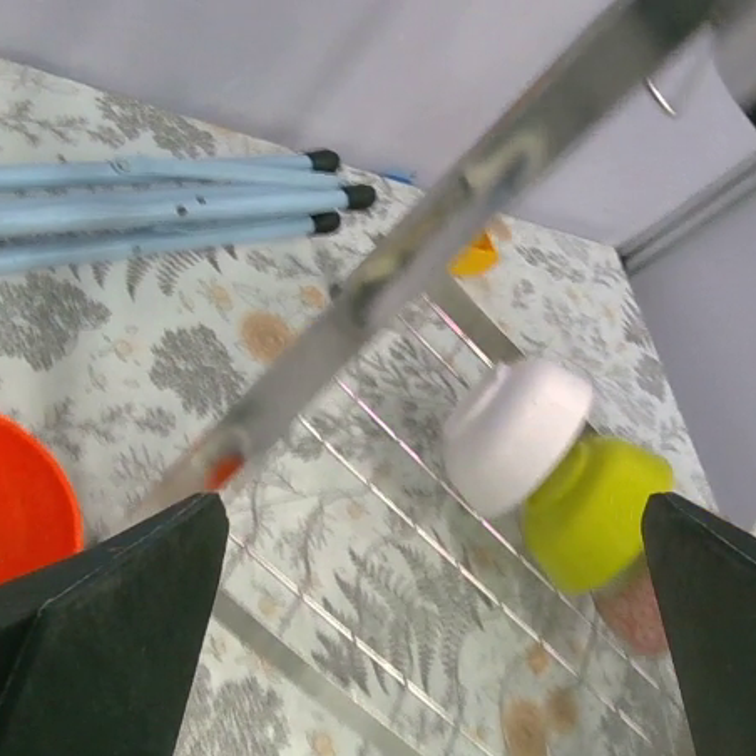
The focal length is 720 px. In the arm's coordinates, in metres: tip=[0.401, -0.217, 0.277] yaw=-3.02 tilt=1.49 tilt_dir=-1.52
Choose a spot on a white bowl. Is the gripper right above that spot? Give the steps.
White bowl: pixel (515, 422)
Where the gripper would land: (71, 706)
Gap right in the image ≈ 0.165 m
Gap up in the image ≈ 0.156 m
Image right, in the arm's axes = (cos(yaw), sin(yaw)) = (cos(-3.02), sin(-3.02)) = (-0.993, -0.121)
Image up, in the arm's axes = (-sin(yaw), cos(yaw)) = (0.121, -0.993)
Move = gap right × image right + gap up × image up = 0.165 × (-0.993, -0.121) + 0.156 × (0.121, -0.993) = (-0.145, -0.175) m
Goal = tip + move = (0.401, -0.217) + (-0.145, -0.175) = (0.256, -0.392) m
Distance to move = √((-0.145)² + (-0.175)²) = 0.227 m
Lined up (within 0.02 m)? 0.227 ≥ 0.02, so no
